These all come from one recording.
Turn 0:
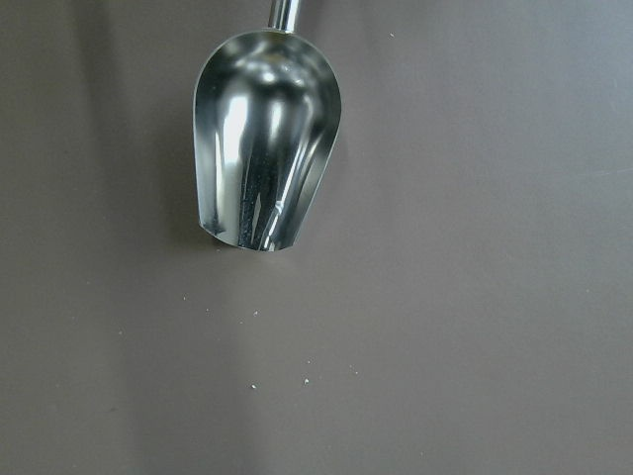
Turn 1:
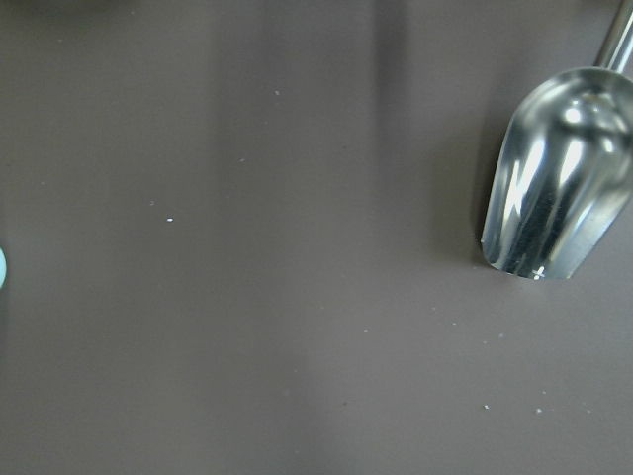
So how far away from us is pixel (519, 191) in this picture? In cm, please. Roughly 31.5cm.
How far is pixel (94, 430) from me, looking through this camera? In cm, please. Roughly 34.8cm.
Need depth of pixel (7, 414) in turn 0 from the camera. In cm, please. Roughly 33.9cm.
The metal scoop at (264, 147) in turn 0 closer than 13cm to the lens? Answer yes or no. No.
